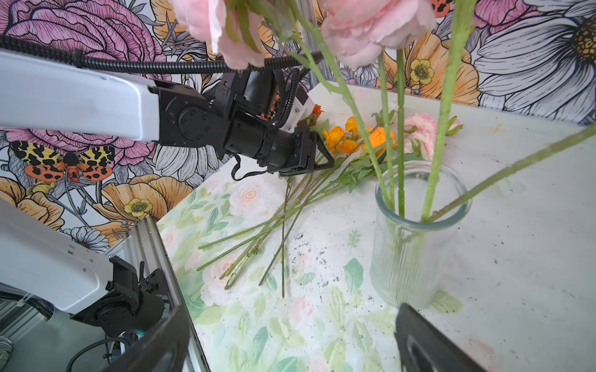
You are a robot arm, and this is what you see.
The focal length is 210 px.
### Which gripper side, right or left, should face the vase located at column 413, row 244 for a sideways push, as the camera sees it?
Right

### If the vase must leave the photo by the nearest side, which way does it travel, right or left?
Right

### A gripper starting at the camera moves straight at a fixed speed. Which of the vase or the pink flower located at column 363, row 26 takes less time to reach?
The pink flower

